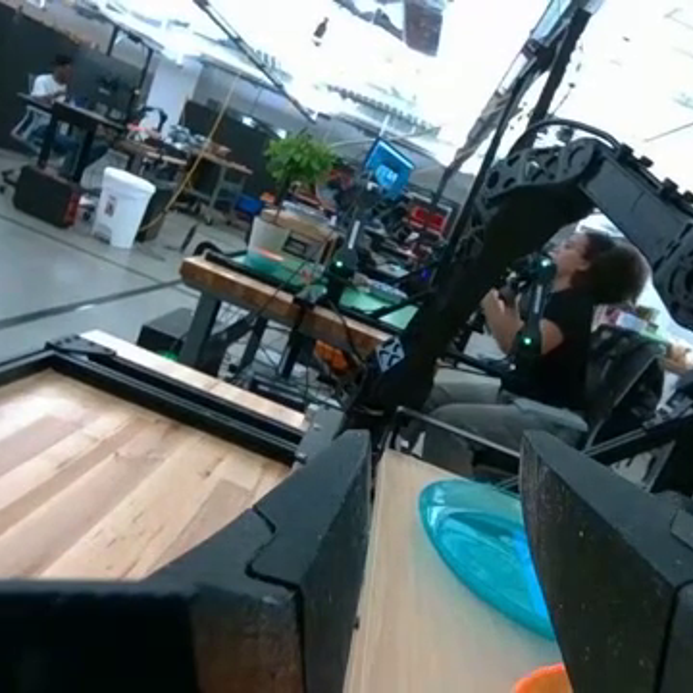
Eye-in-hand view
Per the end effector's camera, does it need to go up or down to point at the blue plate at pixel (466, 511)? Down.
How far should you strafe to line up with the blue plate? 33 millimeters to the right.
How far should I advance the hand so its fingertips are level with the blue plate? About 237 millimeters.
